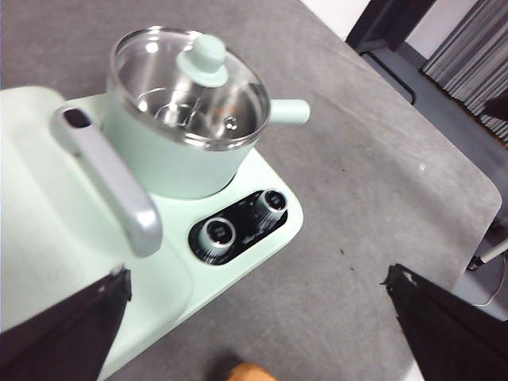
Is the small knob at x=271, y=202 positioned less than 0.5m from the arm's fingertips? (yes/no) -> Yes
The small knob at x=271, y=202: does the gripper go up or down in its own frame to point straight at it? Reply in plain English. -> It's down in the gripper's frame.
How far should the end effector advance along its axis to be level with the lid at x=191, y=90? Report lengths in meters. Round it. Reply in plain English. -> Looks like 0.25m.
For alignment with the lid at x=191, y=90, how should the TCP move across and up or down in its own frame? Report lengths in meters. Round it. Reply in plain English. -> Slide 0.07m left and 0.04m up.
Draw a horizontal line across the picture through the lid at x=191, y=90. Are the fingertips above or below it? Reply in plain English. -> In the picture, the fingertips are below the lid at x=191, y=90.
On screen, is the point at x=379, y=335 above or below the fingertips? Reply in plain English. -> In the picture, the point at x=379, y=335 is below the fingertips.
